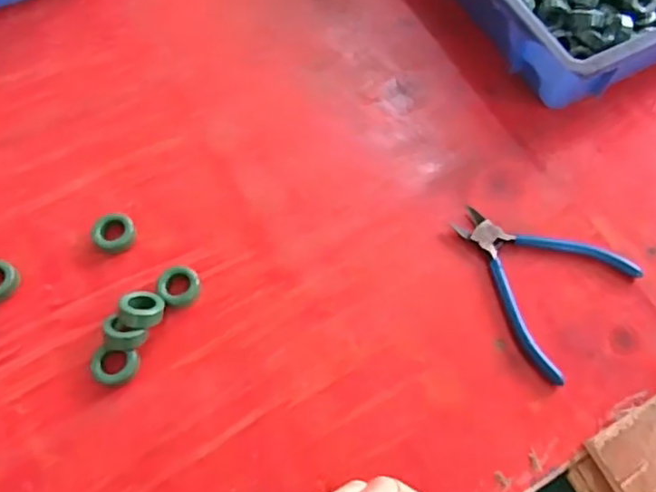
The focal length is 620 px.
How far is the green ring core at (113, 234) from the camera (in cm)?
49.3
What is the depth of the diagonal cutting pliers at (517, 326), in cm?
50.0
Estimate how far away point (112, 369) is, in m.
0.438
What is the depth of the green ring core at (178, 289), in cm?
47.4
